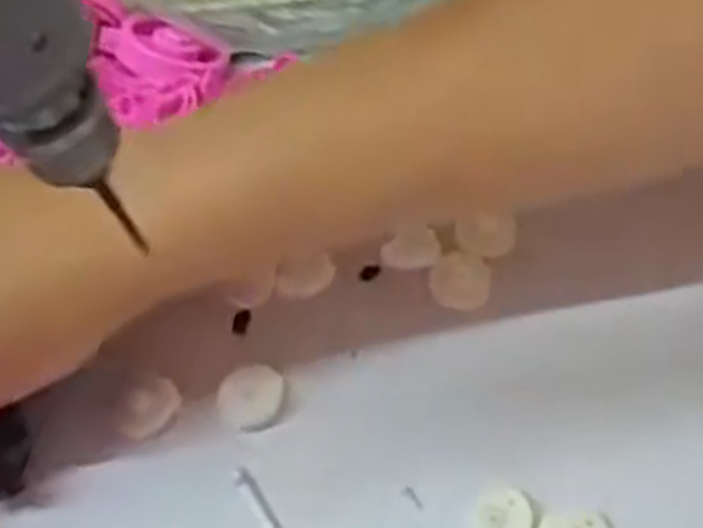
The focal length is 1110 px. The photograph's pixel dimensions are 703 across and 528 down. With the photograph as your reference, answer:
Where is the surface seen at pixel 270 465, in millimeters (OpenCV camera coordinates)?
(-26, 68, 401)

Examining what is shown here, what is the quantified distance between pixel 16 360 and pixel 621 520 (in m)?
0.196

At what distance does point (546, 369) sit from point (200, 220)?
13.5 centimetres

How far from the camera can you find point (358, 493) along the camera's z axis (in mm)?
388

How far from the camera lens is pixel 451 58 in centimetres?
33.2

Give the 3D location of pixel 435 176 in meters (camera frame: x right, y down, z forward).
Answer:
(0.027, -0.028, 0.352)

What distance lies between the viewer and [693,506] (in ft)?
1.196

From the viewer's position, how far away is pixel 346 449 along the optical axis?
15.66 inches

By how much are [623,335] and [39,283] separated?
0.650 ft

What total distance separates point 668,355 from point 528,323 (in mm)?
52

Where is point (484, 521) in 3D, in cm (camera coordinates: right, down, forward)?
(4.4, 8.3, 37.1)

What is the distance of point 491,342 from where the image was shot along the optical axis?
1.346 ft

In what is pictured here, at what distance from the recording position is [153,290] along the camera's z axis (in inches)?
14.40

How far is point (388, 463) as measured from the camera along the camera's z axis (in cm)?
39.2

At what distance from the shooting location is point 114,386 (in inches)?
16.53

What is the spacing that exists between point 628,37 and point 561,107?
0.031 m

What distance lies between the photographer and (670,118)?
32.9 centimetres

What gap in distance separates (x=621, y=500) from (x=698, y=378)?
0.052 meters
